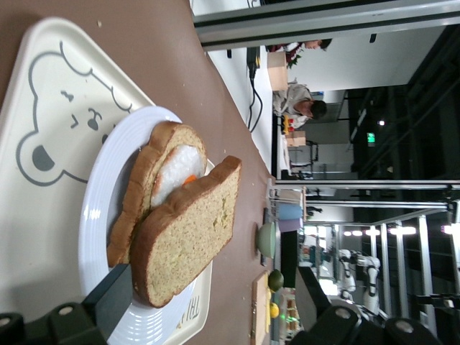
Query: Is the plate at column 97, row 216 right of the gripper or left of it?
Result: left
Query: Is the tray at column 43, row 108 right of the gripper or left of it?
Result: left
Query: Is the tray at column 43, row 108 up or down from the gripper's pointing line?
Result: up
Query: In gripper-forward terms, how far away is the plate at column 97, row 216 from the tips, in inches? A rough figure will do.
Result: roughly 1 inch
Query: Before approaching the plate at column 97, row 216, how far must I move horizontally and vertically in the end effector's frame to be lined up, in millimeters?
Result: 80 millimeters left, 33 millimeters up
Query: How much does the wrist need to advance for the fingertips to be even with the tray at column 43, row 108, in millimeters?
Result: roughly 25 millimeters
